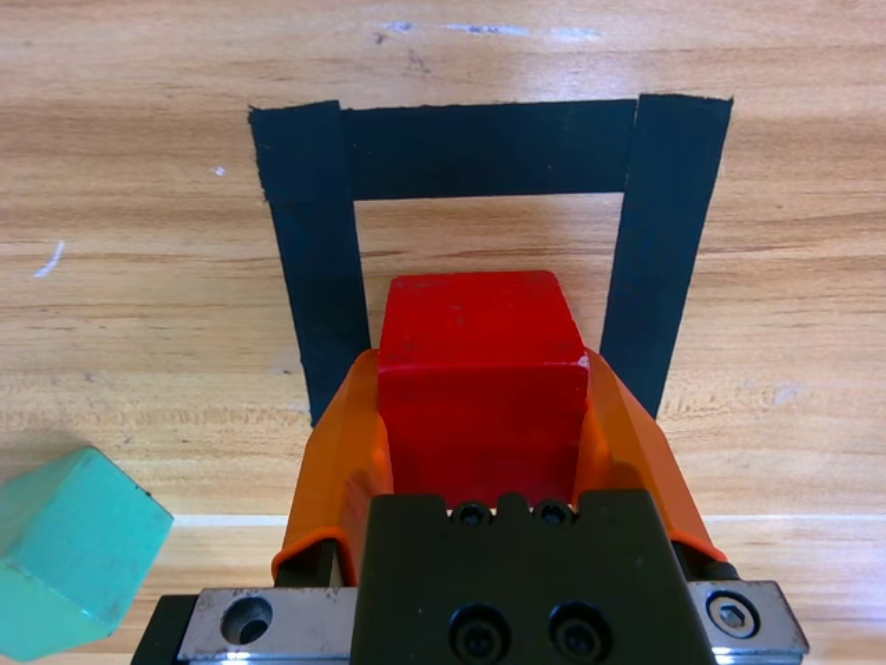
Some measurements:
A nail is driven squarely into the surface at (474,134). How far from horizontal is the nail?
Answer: 90 degrees
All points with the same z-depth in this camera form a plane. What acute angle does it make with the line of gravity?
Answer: 58 degrees
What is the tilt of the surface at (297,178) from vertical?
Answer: 89 degrees
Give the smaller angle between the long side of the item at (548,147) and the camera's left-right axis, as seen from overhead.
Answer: 2 degrees
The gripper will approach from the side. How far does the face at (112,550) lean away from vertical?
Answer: 0 degrees
